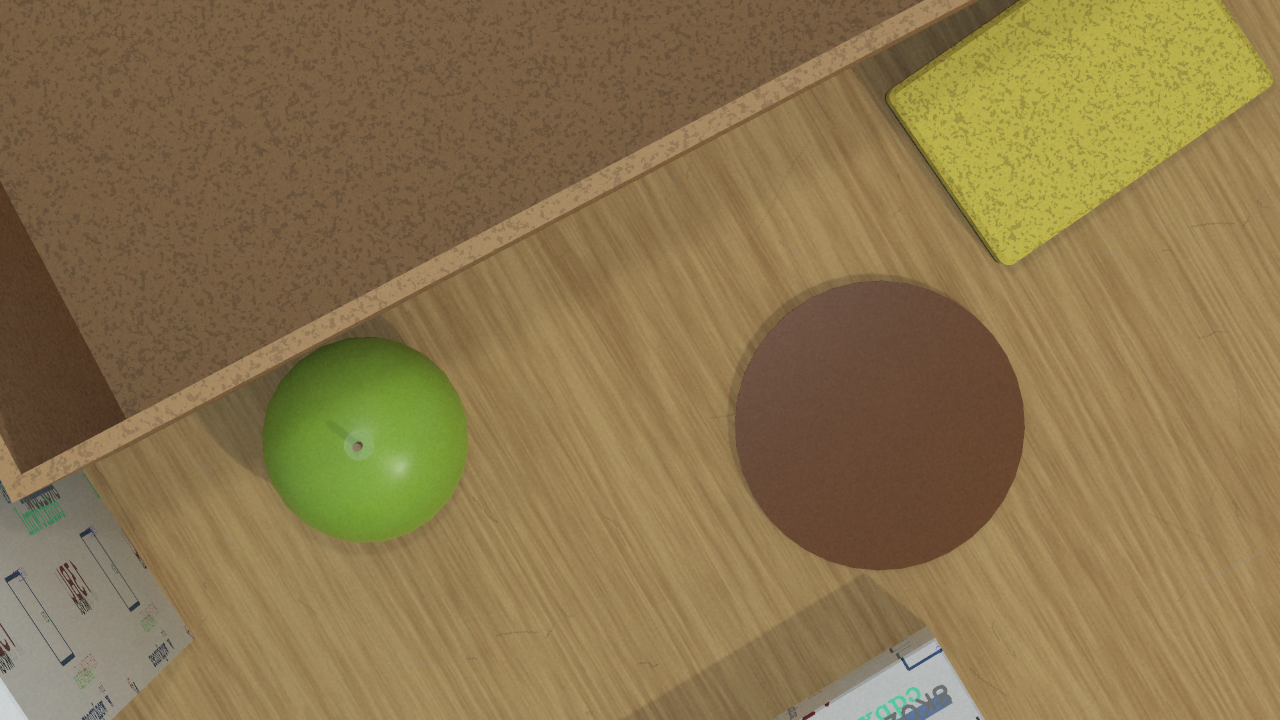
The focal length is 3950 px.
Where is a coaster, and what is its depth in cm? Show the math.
Position in the image: (879, 425)
Edge pixels: (735, 425), (1024, 425)
Size in pixels = 1024 - 735 = 289 px
Physical size ≈ 9.1 cm
Distance from the camera = focal length × physical size / size in pixels = 3950 × 9.1 / 289 = 124.4 cm
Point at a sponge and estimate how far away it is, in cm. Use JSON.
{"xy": [1070, 107], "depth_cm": 121.5}
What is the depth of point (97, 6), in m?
1.238
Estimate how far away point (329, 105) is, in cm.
123.9
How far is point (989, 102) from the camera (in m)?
1.215
